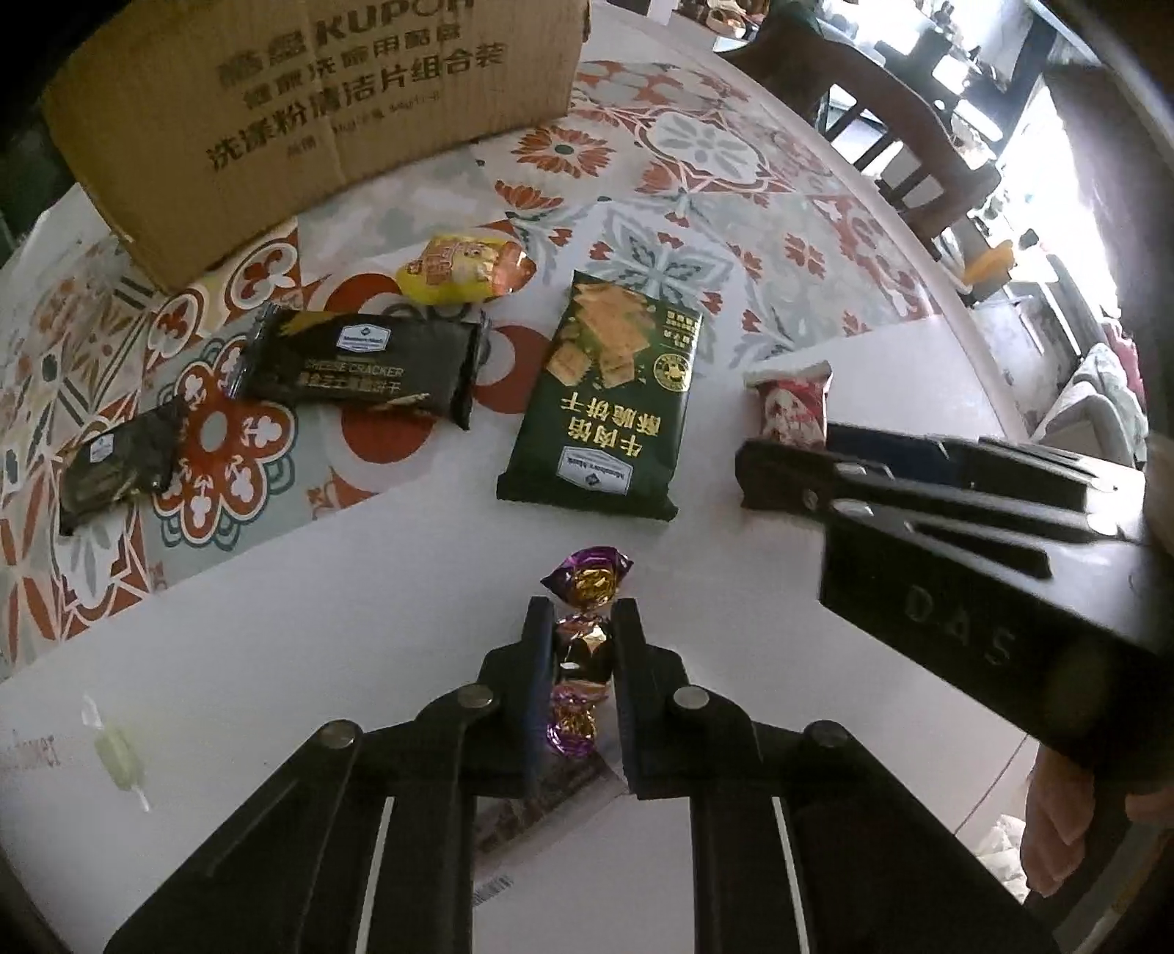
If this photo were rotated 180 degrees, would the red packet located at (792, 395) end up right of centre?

no

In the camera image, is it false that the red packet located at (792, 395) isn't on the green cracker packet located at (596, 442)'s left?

no

